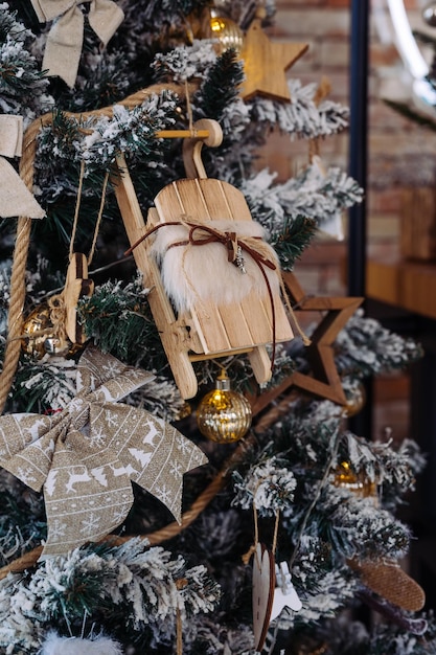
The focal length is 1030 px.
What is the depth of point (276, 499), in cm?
89.6
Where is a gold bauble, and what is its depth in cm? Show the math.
Location: (224, 413)
Opposite edges: (222, 373), (225, 443)
Apparent span = √((225 − 222)² + (443 − 373)²) = 70 px
Real span ≈ 6.3 cm
Distance = focal length × real span ÷ apparent span = 1030 × 6.3 ÷ 70 = 92.7 cm
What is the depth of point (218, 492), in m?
0.994
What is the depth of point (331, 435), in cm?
100.4
